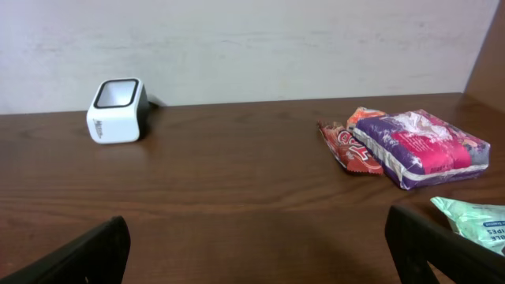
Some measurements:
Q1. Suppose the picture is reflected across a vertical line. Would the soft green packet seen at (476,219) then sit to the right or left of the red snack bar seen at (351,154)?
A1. left

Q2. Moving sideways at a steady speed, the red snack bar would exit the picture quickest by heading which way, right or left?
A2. right

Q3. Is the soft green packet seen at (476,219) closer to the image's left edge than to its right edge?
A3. no

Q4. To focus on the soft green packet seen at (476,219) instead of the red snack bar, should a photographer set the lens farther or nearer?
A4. nearer

